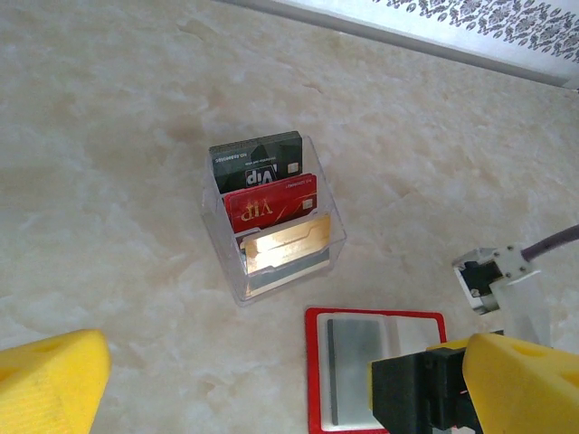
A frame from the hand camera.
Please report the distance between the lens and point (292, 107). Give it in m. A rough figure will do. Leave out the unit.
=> 0.42
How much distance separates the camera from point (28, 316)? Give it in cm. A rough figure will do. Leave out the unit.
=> 26
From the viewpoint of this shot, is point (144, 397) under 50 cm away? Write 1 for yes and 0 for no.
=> 1
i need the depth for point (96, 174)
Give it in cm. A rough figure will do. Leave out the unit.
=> 31
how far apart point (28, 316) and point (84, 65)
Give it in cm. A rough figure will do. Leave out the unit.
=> 24
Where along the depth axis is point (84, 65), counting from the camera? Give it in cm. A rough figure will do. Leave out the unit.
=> 35
